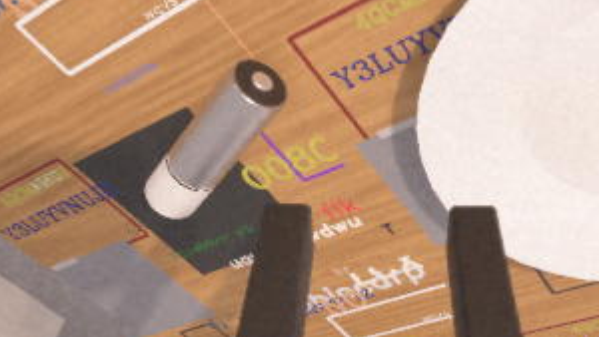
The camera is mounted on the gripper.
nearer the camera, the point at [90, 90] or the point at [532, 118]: The point at [532, 118].
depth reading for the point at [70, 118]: 0.25 meters.
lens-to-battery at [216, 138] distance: 0.21 meters.
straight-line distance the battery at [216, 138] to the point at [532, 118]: 0.10 meters.
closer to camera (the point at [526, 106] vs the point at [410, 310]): The point at [526, 106].
